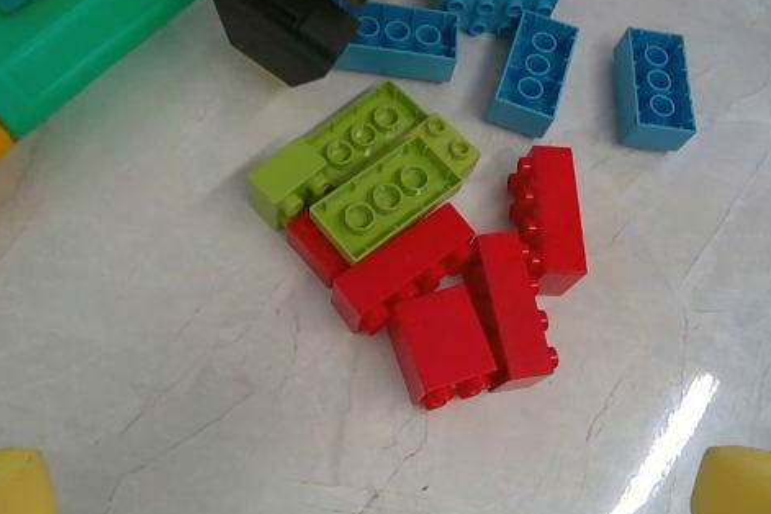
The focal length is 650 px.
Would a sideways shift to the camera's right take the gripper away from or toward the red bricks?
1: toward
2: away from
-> 1: toward
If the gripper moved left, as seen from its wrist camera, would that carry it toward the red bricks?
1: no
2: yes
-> 1: no
